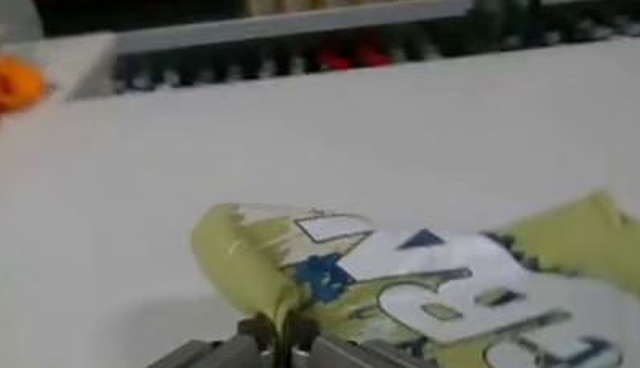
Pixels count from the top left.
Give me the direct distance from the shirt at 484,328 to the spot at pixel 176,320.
166 mm
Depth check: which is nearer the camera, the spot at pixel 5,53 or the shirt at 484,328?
the shirt at 484,328
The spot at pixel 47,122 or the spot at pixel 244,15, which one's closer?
the spot at pixel 47,122
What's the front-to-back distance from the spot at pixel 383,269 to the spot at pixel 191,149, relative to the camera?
152 mm
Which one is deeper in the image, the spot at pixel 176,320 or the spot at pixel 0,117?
the spot at pixel 0,117
